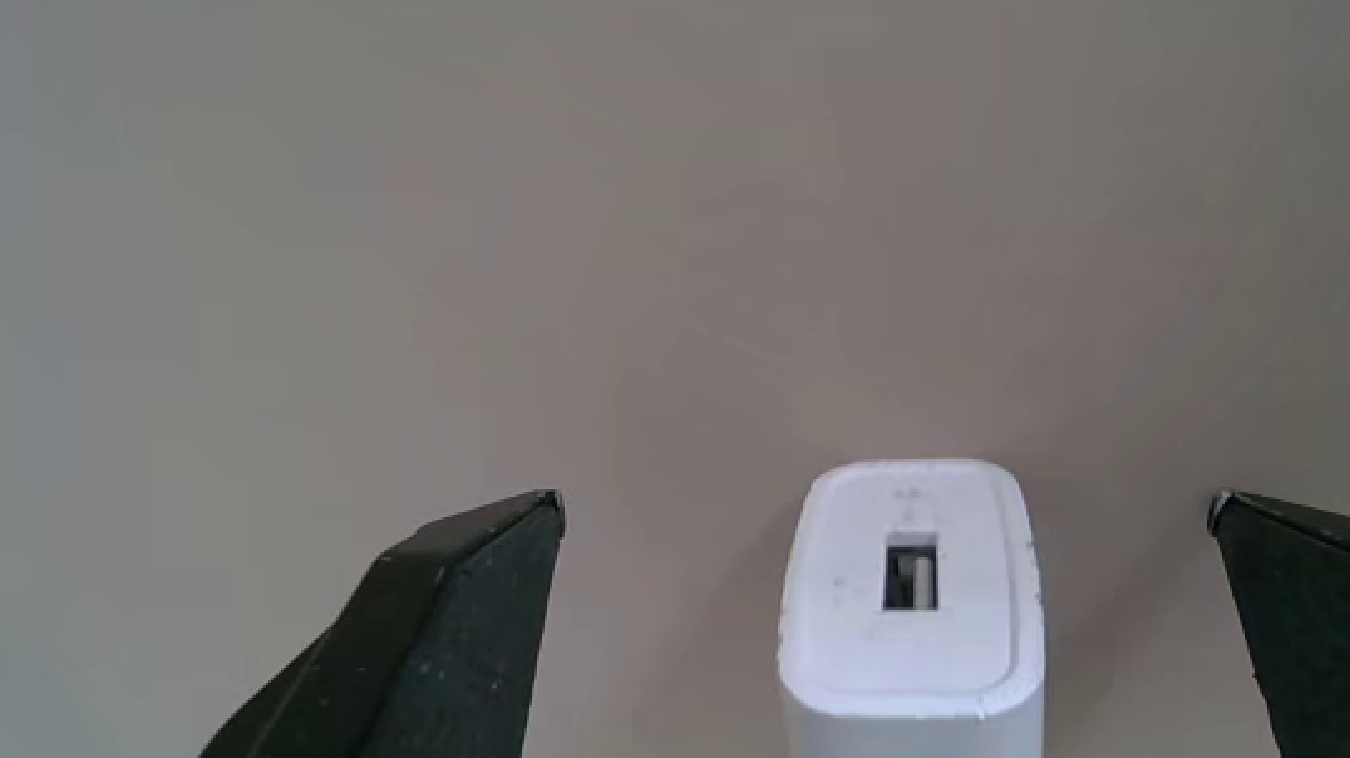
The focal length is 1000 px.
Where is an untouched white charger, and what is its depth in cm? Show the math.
Pixel: (912, 724)
Edge pixels: (791, 746), (1040, 746)
Span in pixels = 1040 - 791 = 249 px
Real span: about 2.2 cm
Depth = focal length * real span / span in pixels = 1000 * 2.2 / 249 = 8.8 cm
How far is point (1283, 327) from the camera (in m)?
0.096
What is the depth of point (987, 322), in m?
0.101
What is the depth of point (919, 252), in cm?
9.8
